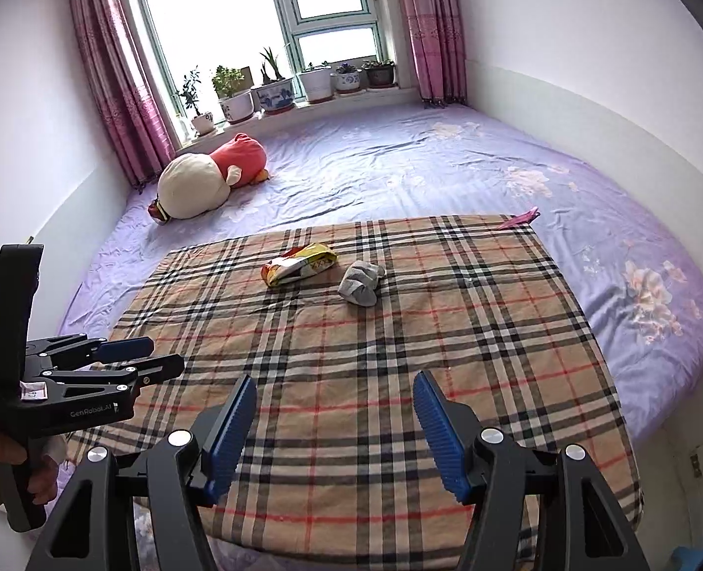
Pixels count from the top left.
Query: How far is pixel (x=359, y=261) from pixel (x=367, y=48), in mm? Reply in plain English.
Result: The actual distance between pixel (x=359, y=261) and pixel (x=367, y=48) is close to 1936 mm.
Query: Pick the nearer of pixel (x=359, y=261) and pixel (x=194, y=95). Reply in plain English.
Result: Of pixel (x=359, y=261) and pixel (x=194, y=95), nearest the camera position is pixel (x=359, y=261).
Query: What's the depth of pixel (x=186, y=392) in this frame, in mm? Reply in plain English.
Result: Relative to the camera, pixel (x=186, y=392) sits at a depth of 241 mm.
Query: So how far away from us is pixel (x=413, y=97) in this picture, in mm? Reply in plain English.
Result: From where the picture was taken, pixel (x=413, y=97) is about 1618 mm away.
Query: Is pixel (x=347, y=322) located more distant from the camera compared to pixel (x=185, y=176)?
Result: No.
